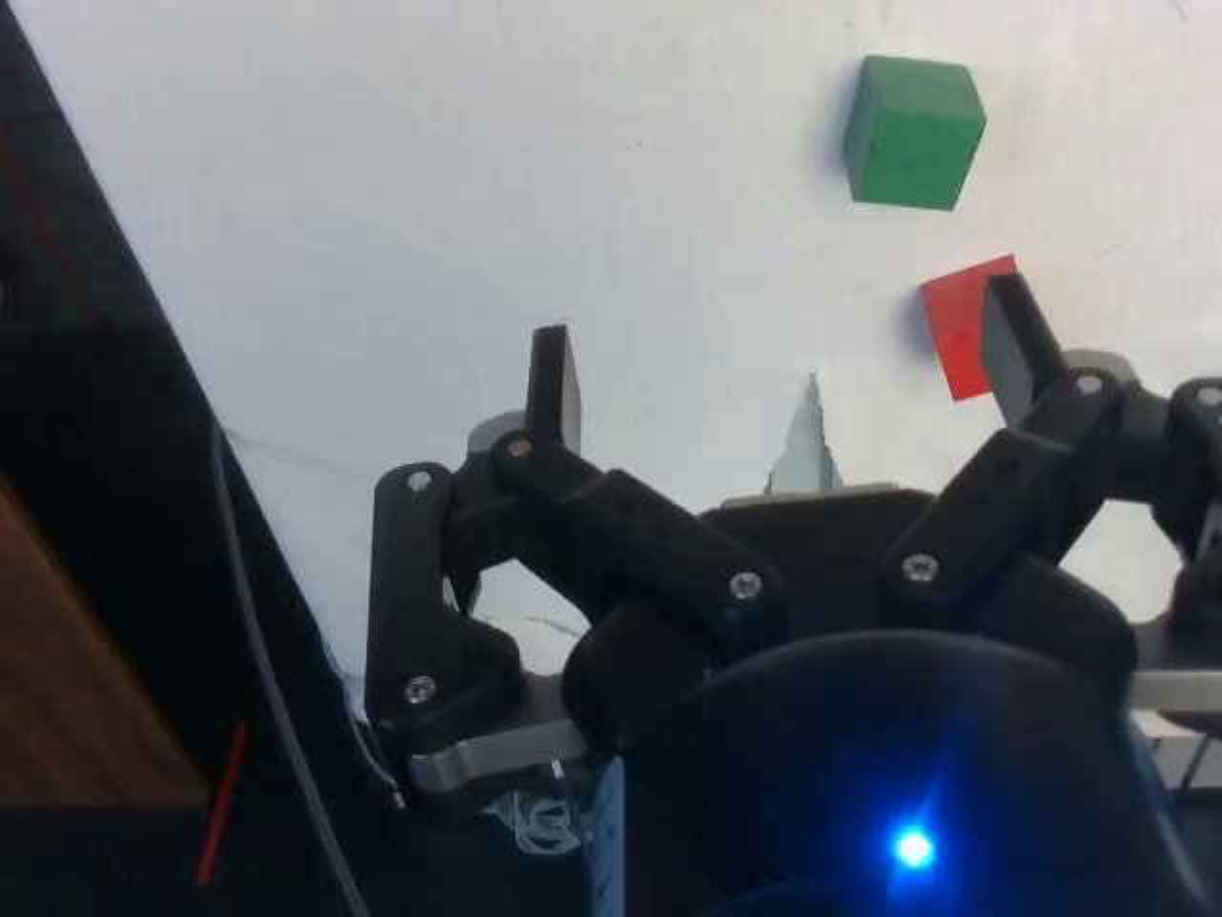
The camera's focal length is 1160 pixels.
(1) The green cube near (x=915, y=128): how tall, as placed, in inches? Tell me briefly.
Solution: It's 2.1 inches tall.
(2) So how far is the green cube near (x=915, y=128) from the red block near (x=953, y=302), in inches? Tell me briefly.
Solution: It comes to 5.0 inches.
